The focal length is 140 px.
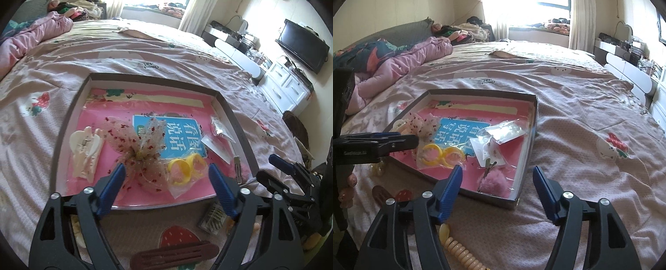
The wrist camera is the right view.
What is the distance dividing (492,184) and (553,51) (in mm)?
1130

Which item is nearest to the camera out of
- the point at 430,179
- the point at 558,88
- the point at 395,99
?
the point at 430,179

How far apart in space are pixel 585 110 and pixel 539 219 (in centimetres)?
26.6

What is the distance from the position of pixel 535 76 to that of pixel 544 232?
43.3 centimetres

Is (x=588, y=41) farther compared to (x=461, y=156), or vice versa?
(x=588, y=41)

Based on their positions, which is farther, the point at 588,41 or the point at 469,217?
the point at 588,41

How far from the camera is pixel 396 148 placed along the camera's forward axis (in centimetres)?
11.8

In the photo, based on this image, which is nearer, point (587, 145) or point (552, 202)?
point (552, 202)

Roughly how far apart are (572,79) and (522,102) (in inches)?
11.29

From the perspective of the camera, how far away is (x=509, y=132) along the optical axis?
21.0cm

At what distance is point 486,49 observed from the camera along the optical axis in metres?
1.012

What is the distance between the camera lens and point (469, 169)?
19.5 centimetres

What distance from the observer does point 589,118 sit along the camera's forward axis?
0.256 metres

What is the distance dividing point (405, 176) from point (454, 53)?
48.01 inches

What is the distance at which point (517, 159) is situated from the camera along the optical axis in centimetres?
20.4

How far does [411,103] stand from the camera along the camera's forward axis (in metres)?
0.290

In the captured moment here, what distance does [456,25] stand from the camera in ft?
6.495

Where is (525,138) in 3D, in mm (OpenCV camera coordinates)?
(46, 5, 235)

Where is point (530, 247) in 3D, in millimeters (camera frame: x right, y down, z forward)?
(35, 124, 108)

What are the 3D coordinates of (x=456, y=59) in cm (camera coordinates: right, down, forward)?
(-28.8, -50.5, 77.6)

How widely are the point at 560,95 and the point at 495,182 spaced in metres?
0.305

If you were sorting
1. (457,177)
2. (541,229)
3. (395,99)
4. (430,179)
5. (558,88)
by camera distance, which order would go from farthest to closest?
(395,99), (558,88), (430,179), (541,229), (457,177)

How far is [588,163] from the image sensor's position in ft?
0.594
